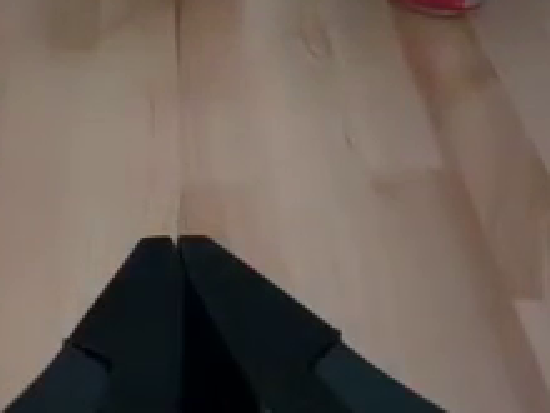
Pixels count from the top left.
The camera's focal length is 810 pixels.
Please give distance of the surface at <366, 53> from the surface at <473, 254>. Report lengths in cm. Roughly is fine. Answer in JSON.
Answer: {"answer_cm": 15}
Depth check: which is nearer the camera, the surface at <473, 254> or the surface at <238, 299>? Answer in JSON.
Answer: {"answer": "surface at <238, 299>"}
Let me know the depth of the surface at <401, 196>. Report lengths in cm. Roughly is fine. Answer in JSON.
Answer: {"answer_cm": 42}
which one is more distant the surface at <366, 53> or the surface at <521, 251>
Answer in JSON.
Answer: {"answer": "surface at <366, 53>"}
